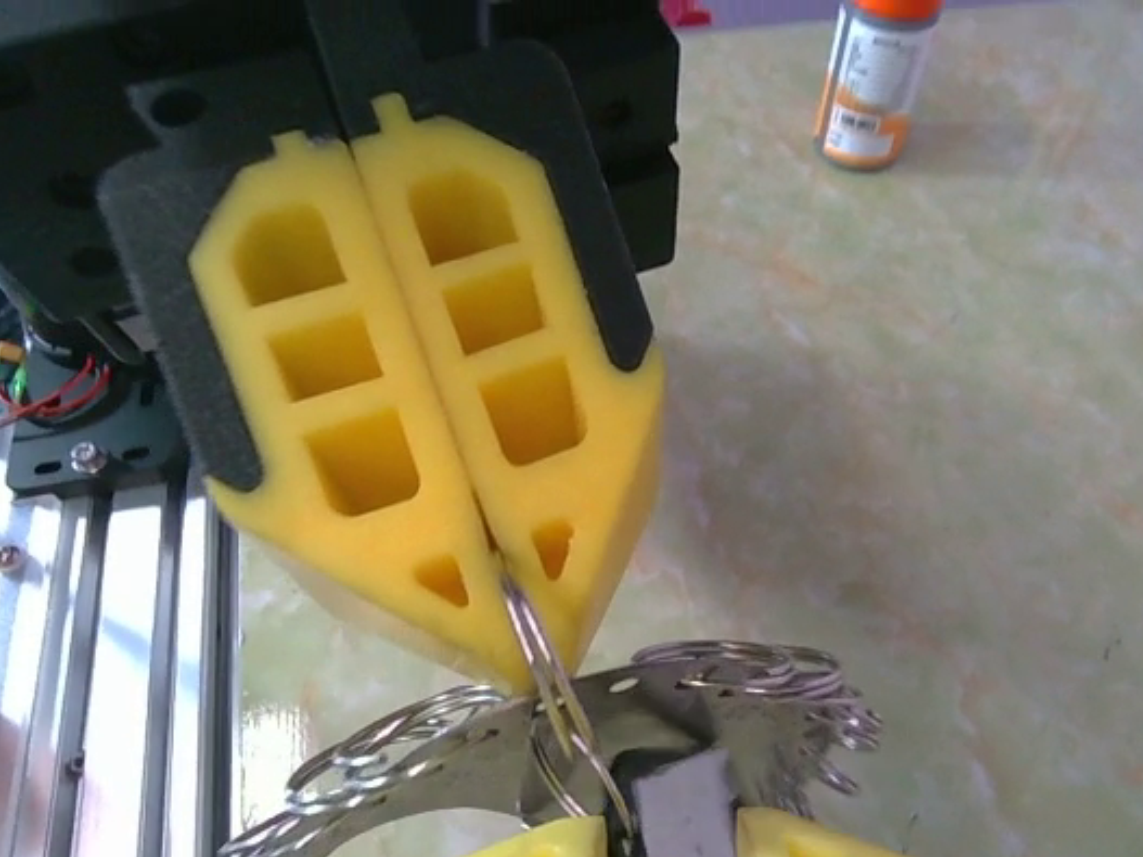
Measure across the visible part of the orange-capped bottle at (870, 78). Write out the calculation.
Real span ≈ 5.0 cm
Opposite edges: (829, 70), (916, 88)
Span in the image = √((916 − 829)² + (88 − 70)²) = 89 px
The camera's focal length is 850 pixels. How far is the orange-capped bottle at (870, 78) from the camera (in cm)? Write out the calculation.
Distance = focal length × real span / span in the image = 850 × 5.0 / 89 = 47.8 cm
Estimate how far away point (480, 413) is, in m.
0.09
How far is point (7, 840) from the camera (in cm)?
28.2
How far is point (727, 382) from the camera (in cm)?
40.9
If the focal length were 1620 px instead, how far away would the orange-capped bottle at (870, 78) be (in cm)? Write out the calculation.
Distance = focal length × real span / span in the image = 1620 × 5.0 / 89 = 91.0 cm
